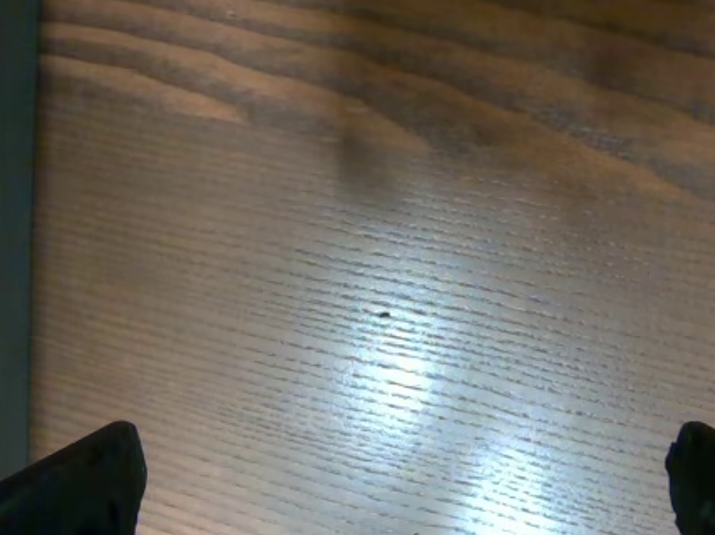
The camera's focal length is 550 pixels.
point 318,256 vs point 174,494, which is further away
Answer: Point 174,494.
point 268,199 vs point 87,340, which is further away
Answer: Point 87,340.
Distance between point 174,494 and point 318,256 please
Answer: Just about 11.6 centimeters.
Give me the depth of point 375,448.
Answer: It's about 19.5 centimeters away.
